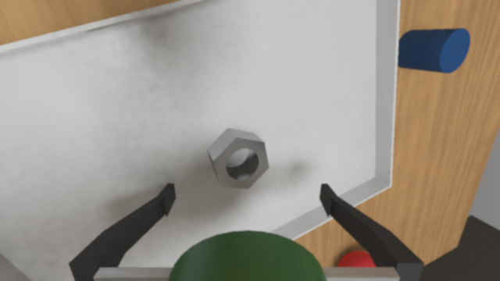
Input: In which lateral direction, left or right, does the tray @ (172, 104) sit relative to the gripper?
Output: left
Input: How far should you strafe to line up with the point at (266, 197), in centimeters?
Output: 1.6 cm right
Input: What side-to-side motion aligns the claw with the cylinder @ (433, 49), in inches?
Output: 5.7 in right
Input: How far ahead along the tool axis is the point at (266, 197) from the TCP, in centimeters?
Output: about 3.3 cm
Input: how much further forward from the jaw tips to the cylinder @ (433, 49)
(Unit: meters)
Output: about 0.048 m
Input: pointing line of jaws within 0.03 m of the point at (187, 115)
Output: nope
